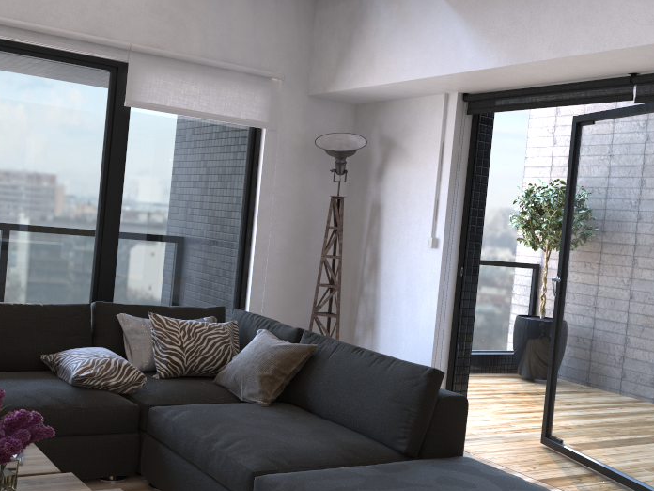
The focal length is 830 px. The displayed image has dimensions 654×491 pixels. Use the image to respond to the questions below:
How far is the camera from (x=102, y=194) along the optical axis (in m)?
4.79

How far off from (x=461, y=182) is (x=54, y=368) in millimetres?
2514

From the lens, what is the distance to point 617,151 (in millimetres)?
4854

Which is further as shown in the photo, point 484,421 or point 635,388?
point 484,421

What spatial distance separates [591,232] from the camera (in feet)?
16.5

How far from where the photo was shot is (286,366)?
385 centimetres

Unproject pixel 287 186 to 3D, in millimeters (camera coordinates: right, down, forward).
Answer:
(-262, -383, 5425)

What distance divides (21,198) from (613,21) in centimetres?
314

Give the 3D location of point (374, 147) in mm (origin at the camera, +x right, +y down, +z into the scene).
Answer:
(309, -644, 5489)

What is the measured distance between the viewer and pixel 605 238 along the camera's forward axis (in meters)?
4.90

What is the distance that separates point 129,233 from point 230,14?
4.88ft

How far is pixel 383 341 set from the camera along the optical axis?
17.3ft

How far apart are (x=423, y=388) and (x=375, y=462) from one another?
1.14 ft

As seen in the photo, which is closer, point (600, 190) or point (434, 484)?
point (434, 484)

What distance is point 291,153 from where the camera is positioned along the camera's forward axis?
5.43 metres

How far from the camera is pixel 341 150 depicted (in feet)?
16.8

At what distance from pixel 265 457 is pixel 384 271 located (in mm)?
2476

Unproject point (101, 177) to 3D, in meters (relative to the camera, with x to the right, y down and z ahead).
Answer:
(-1.31, -0.40, 4.80)

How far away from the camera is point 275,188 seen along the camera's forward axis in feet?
17.6

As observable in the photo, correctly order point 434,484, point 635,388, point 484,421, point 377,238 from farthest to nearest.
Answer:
point 484,421
point 377,238
point 635,388
point 434,484

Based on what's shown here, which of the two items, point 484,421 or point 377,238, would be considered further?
point 484,421

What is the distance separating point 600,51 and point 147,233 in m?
2.75

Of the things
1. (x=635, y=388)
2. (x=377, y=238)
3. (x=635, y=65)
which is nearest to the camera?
(x=635, y=65)
